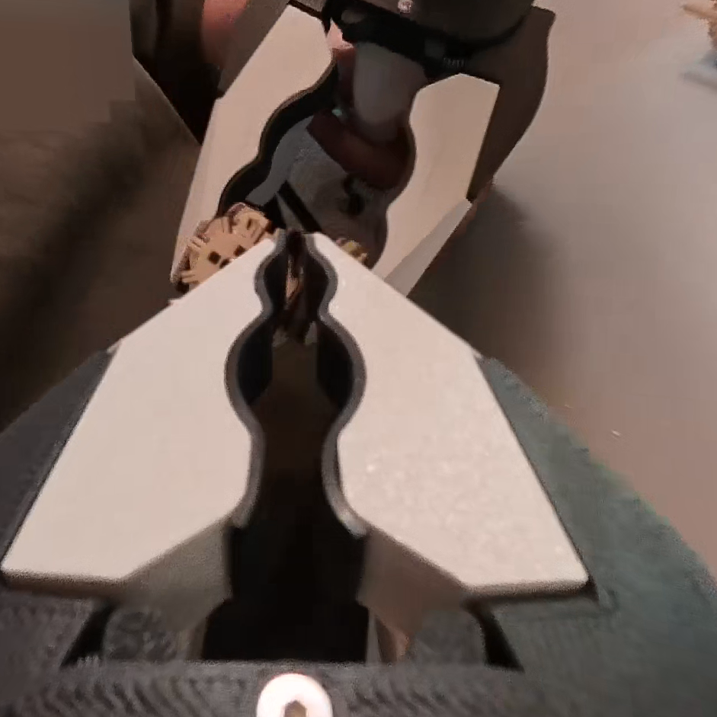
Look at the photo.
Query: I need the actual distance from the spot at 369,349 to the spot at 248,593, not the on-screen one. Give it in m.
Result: 0.148
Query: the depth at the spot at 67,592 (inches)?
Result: 2.5
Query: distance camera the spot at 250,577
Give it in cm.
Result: 21.7
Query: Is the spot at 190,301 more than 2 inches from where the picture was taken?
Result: yes
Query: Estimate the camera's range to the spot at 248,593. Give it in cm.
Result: 21.5
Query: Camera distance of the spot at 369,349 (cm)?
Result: 9.7
